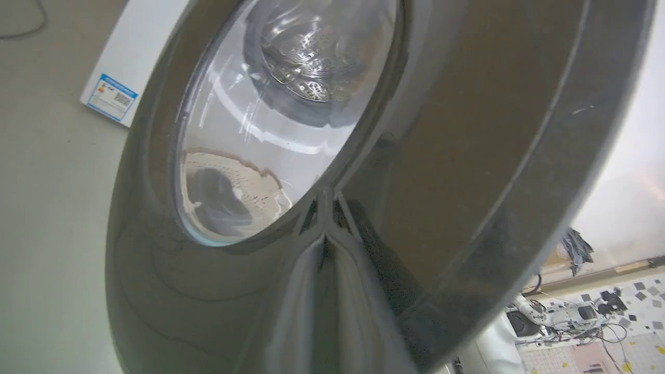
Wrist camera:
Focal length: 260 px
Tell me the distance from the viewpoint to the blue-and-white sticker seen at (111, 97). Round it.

I'd estimate 52 centimetres.

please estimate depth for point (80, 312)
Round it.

About 41 centimetres from the camera.

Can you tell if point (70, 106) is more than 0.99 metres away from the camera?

no

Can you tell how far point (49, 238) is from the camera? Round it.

41 centimetres, roughly.

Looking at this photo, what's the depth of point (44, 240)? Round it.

40 centimetres.

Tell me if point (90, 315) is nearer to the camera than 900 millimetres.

yes

